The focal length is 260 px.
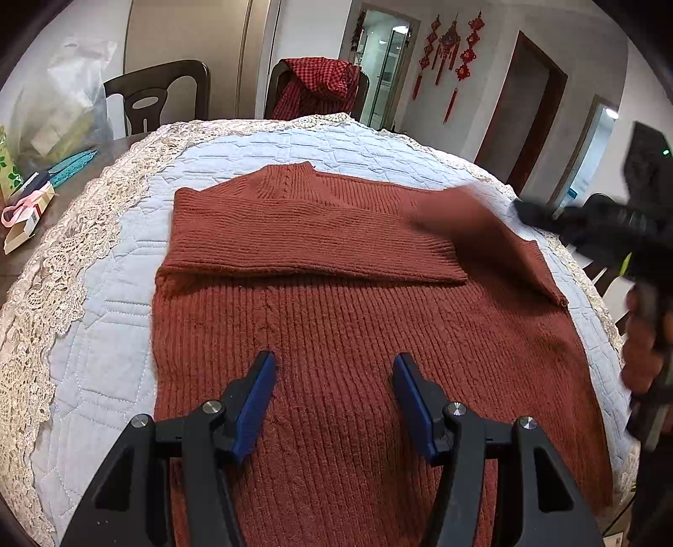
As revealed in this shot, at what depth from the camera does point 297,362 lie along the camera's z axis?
0.380ft

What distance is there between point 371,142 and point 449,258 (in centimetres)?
31.9

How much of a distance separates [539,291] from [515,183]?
297.5 cm

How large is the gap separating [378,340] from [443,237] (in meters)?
0.13

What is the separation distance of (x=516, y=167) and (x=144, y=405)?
10.756ft

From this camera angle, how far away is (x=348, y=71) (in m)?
0.71

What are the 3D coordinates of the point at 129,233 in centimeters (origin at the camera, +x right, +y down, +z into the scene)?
(-16.8, -4.7, 16.4)

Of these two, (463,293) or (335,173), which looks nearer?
(463,293)

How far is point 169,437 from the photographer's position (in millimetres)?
61

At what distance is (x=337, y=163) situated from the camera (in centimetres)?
30.8

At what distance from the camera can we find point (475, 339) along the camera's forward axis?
146 millimetres

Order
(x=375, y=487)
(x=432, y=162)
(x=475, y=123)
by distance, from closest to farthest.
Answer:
(x=375, y=487), (x=432, y=162), (x=475, y=123)

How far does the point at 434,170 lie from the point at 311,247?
32.8 centimetres

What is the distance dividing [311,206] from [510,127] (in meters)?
3.11

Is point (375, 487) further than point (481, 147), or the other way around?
point (481, 147)

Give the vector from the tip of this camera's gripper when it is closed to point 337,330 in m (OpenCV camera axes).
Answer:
(0.003, -0.014, 0.002)

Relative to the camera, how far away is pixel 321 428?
0.10 meters

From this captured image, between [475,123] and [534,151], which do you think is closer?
[475,123]

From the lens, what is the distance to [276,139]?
34.2cm

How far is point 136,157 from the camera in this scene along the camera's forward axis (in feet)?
0.92

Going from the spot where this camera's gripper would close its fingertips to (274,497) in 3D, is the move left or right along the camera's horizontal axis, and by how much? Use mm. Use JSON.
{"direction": "left", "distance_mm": 22}

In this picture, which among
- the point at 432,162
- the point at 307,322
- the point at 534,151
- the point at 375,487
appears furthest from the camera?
the point at 534,151

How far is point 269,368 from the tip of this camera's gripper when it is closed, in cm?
3.7

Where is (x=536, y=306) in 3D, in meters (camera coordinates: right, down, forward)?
(0.187, 0.015, 0.183)

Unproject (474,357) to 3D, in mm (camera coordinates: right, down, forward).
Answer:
(86, 41, 136)

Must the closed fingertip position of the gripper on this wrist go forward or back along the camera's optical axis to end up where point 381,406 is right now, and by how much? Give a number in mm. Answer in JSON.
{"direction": "back", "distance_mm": 24}

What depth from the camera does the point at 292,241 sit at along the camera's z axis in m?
0.17
